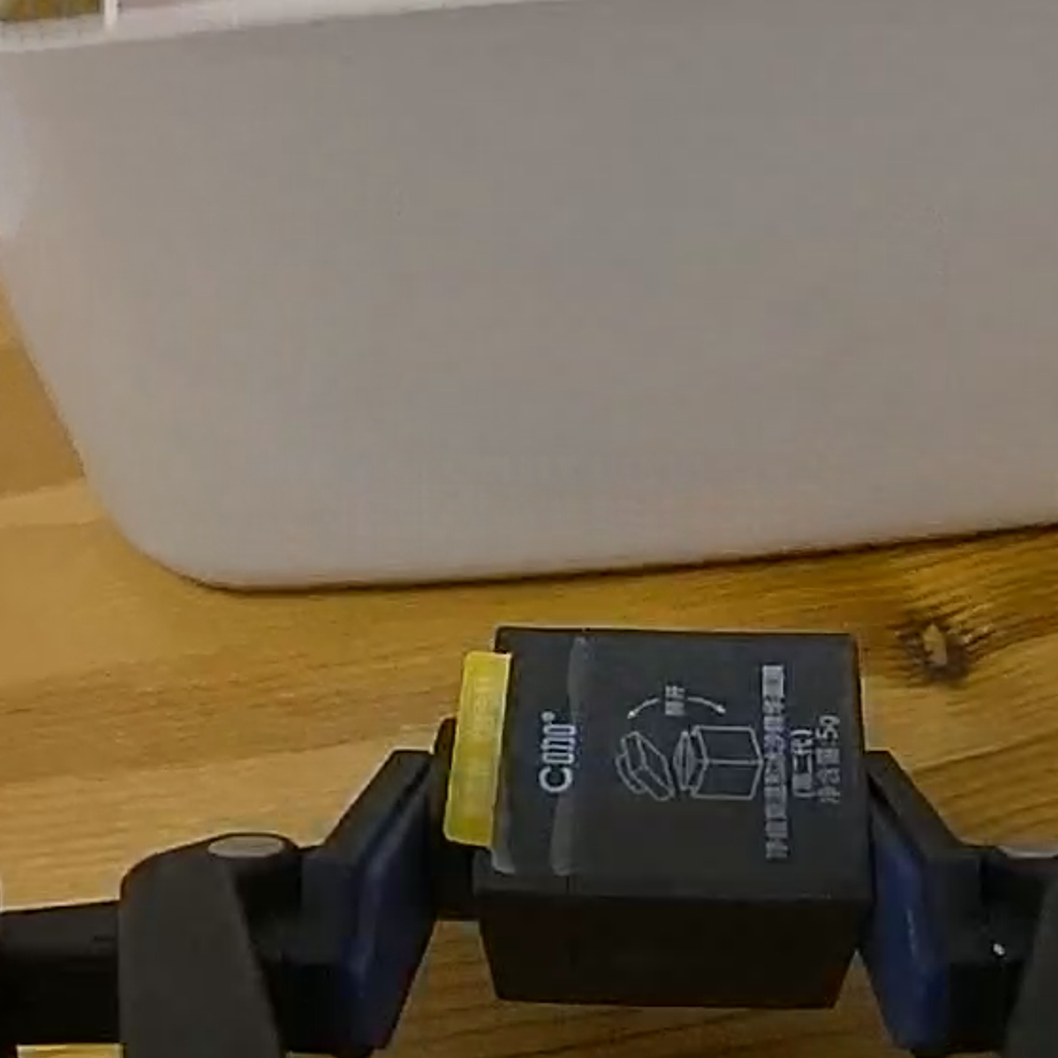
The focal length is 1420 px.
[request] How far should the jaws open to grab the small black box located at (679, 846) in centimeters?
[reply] 3.6 cm, roughly.
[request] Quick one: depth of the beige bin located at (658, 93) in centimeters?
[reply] It's roughly 16.6 cm from the lens.
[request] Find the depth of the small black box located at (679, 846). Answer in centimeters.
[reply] Close to 12.9 cm.
